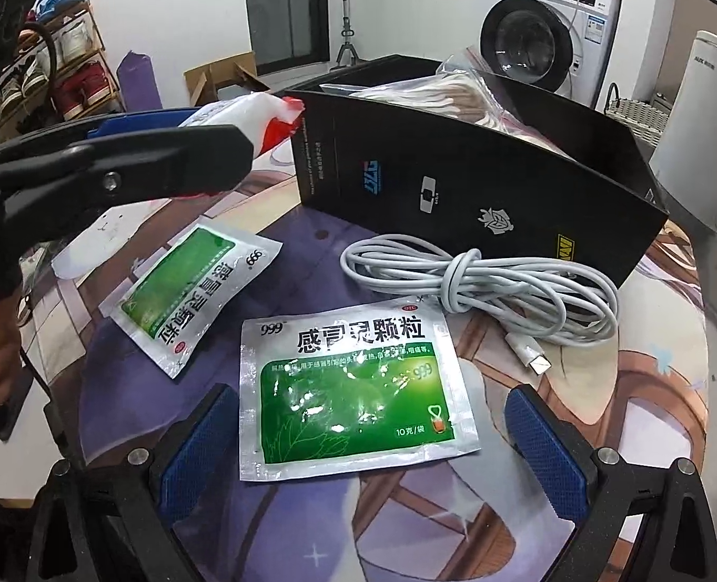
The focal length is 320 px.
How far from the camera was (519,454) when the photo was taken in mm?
97

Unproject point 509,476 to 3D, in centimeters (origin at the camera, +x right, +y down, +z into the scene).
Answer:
(5.4, 6.7, 9.3)

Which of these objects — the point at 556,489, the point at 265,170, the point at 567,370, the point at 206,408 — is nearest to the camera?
the point at 556,489

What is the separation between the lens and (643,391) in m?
0.104

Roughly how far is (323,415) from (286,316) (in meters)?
0.049

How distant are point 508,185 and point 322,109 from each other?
8.9cm

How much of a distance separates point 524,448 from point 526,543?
3.9cm

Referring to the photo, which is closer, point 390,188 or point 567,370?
point 567,370

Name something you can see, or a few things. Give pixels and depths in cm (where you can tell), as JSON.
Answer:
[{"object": "green sachet", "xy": [352, 391], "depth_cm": 11.4}, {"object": "coiled cable", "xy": [484, 286]}]

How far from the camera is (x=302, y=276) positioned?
0.154 meters

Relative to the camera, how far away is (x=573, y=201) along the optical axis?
9.7cm

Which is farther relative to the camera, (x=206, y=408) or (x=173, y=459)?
(x=206, y=408)

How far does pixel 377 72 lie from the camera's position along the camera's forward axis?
18.0 cm

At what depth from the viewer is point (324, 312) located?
0.455 ft

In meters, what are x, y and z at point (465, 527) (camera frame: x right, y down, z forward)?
(0.035, 0.080, 0.083)

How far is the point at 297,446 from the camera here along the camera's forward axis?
0.336ft

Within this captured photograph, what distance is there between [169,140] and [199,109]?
67 mm

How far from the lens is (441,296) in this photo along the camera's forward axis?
0.397 feet
